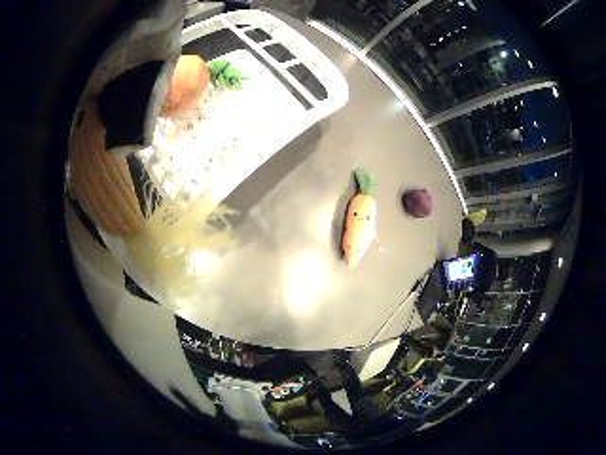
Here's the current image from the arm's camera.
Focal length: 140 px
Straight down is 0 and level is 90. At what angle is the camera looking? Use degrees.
21
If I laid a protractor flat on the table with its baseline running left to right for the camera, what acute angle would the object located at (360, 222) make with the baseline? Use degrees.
72
